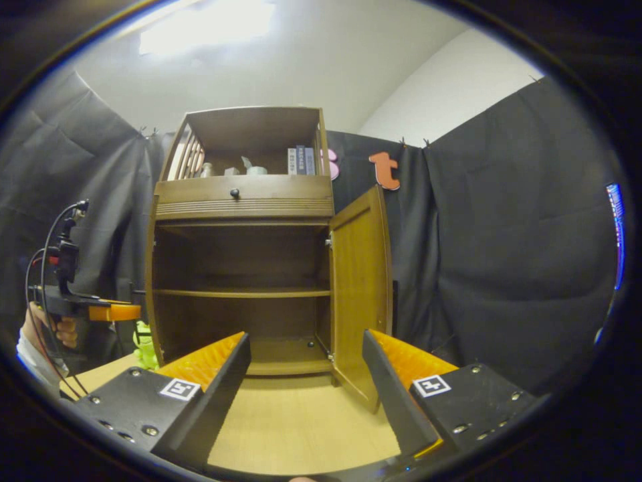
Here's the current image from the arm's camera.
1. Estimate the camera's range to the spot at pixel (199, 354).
The spot at pixel (199, 354) lies at roughly 0.098 m from the camera.
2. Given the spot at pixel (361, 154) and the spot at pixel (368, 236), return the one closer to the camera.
Between the spot at pixel (361, 154) and the spot at pixel (368, 236), the one closer to the camera is the spot at pixel (368, 236).
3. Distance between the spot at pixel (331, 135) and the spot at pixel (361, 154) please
The vector from the spot at pixel (331, 135) to the spot at pixel (361, 154) has a length of 0.243 m.
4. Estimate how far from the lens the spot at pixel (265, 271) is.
Looking through the camera, the spot at pixel (265, 271) is about 0.889 m away.
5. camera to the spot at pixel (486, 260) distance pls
Relative to the camera, the spot at pixel (486, 260) sits at a depth of 0.831 m.
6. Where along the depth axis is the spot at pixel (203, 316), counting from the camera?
The camera's distance to the spot at pixel (203, 316) comes out to 0.763 m.
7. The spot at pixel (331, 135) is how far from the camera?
The camera sees the spot at pixel (331, 135) at a depth of 1.251 m.
